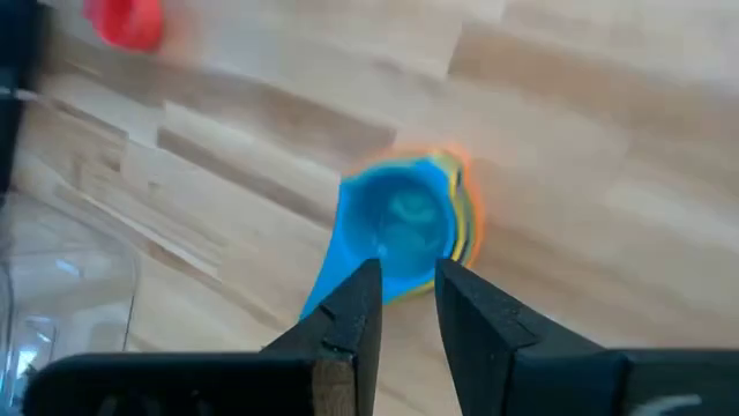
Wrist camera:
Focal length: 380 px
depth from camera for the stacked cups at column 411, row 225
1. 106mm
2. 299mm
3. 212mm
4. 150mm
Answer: 3.
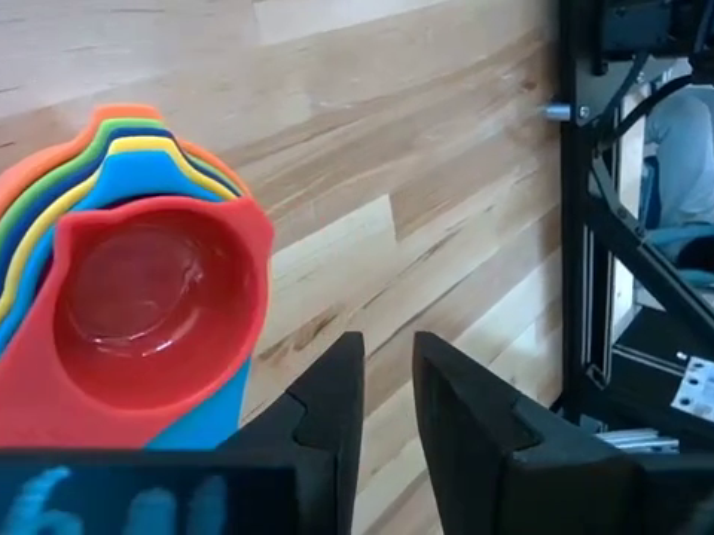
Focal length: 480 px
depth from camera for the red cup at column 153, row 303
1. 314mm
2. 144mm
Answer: 2.
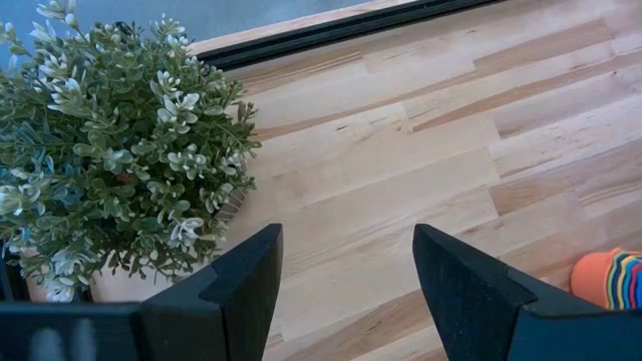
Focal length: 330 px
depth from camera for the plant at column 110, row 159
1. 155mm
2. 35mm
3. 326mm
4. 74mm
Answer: 1.
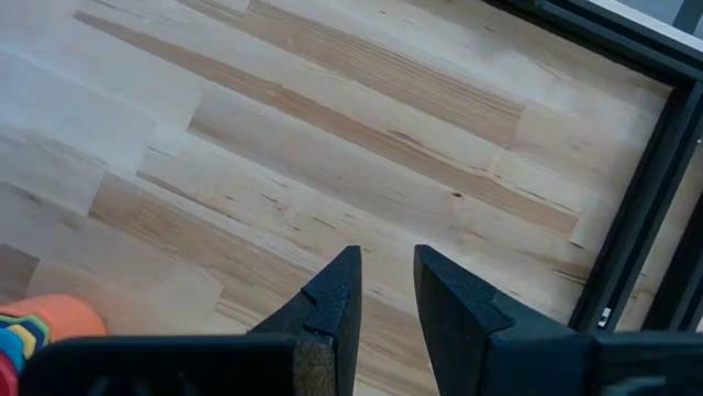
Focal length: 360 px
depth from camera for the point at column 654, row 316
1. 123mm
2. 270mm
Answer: 2.
